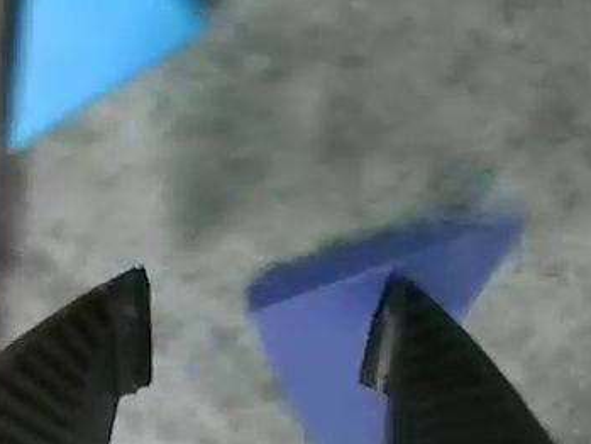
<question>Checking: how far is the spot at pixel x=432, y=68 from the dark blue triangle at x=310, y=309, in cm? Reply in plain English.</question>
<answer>Straight-line distance, the spot at pixel x=432, y=68 to the dark blue triangle at x=310, y=309: 4.4 centimeters.</answer>
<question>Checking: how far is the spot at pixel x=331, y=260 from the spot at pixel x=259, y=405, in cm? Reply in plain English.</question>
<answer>Straight-line distance, the spot at pixel x=331, y=260 to the spot at pixel x=259, y=405: 3.6 centimeters.</answer>
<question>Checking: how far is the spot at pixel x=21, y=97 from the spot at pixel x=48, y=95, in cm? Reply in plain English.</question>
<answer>Straight-line distance, the spot at pixel x=21, y=97 to the spot at pixel x=48, y=95: 0.4 centimeters.</answer>
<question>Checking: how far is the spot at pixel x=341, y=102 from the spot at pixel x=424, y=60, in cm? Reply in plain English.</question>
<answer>Straight-line distance, the spot at pixel x=341, y=102 to the spot at pixel x=424, y=60: 1.4 centimeters.</answer>
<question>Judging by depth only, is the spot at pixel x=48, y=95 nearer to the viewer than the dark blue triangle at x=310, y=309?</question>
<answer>yep</answer>
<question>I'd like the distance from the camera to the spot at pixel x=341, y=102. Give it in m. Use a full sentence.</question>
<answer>From the viewpoint of this photo, the spot at pixel x=341, y=102 is 0.120 meters away.</answer>
